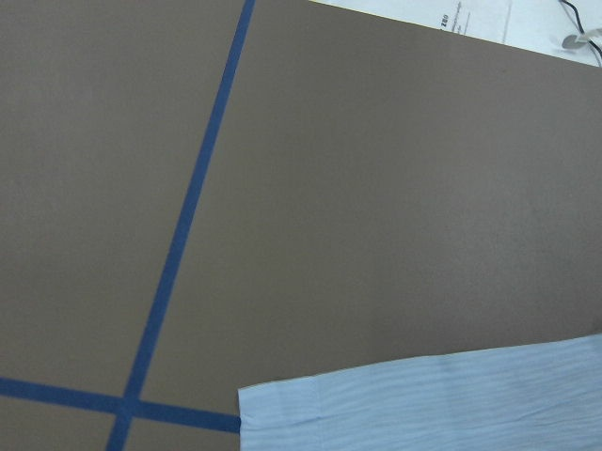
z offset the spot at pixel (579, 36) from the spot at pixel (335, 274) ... 0.31 m
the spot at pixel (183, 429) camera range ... 0.26 m
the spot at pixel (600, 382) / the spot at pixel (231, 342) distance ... 0.26 m
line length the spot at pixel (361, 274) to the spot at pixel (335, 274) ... 0.02 m
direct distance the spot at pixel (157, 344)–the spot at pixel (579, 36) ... 0.70 m
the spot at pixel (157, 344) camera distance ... 0.28 m
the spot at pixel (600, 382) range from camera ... 0.31 m
